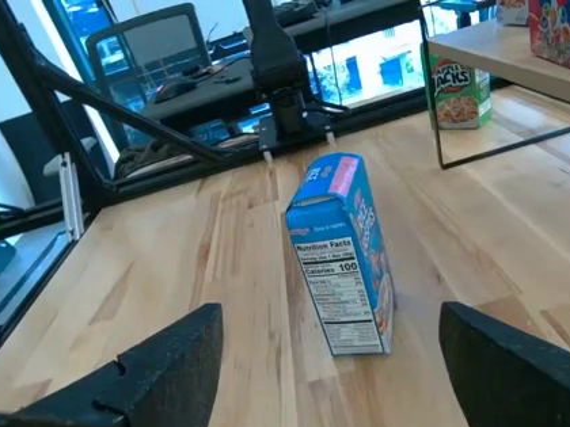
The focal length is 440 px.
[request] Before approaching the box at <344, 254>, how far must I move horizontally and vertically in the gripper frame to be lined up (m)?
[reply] The alignment correction needed for the box at <344, 254> in the gripper frame is 0.019 m right and 0.043 m down.
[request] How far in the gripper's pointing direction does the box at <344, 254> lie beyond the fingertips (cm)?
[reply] Projected onto the approach axis, the distance from the fingertips to the box at <344, 254> comes to 15.0 cm.
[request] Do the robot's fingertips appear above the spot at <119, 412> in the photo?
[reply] Yes.
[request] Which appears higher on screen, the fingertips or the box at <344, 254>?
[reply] In the photo, the box at <344, 254> appears higher than the fingertips.
